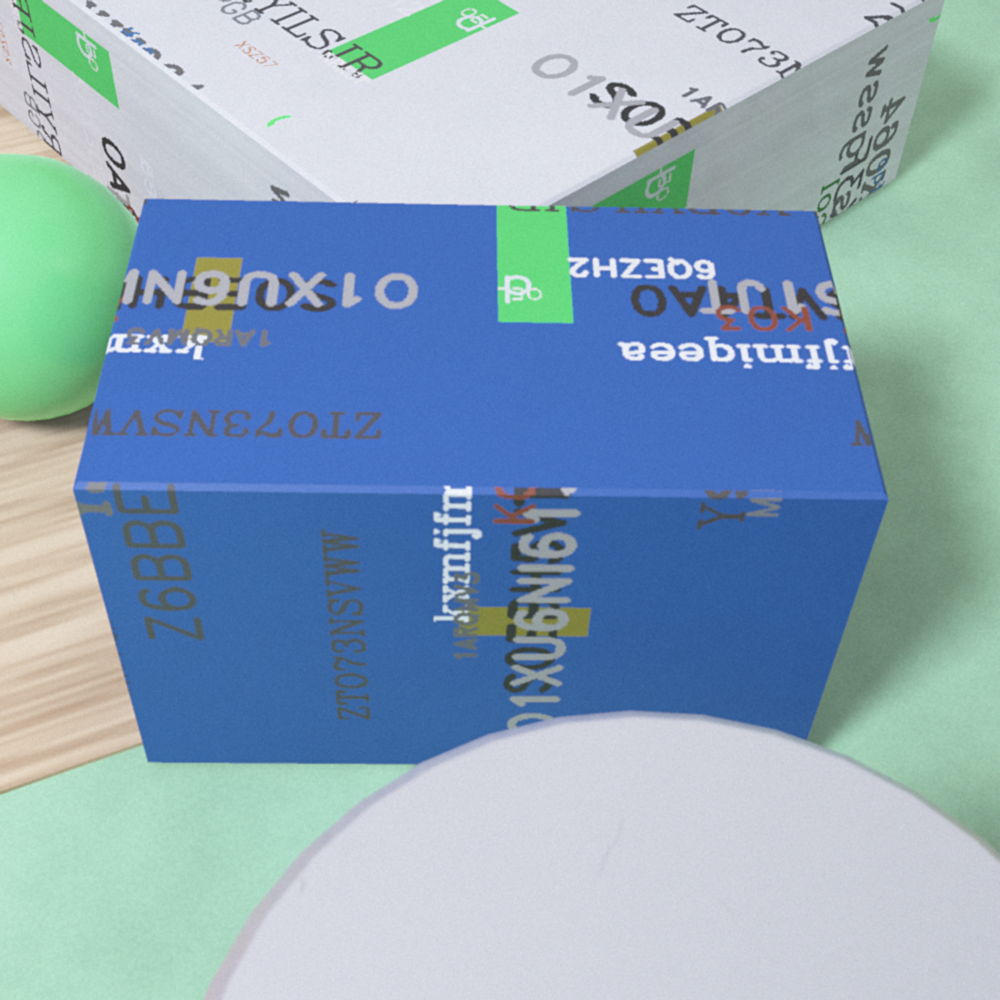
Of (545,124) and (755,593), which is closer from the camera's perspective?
(755,593)

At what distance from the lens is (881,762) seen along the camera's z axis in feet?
0.92

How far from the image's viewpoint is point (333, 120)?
1.025ft

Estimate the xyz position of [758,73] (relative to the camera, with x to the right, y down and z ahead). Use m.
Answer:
(0.058, -0.095, 0.330)

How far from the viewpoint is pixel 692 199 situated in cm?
33.4

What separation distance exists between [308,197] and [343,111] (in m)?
0.03

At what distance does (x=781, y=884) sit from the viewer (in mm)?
127

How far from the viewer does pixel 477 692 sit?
0.840 feet

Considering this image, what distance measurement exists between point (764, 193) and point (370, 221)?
0.432 feet

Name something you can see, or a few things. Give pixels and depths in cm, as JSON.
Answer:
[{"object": "box", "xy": [471, 473], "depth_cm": 21.9}]

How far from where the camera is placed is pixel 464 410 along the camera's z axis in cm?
22.8

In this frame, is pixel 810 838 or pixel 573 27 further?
pixel 573 27

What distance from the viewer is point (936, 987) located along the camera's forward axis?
12.1cm

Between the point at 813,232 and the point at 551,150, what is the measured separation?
7.0 cm

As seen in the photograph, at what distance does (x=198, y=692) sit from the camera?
0.26 metres

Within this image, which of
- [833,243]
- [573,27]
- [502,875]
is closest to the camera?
[502,875]

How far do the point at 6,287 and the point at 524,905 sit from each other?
0.679 ft

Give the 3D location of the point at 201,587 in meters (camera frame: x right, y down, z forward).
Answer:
(-0.047, 0.014, 0.233)
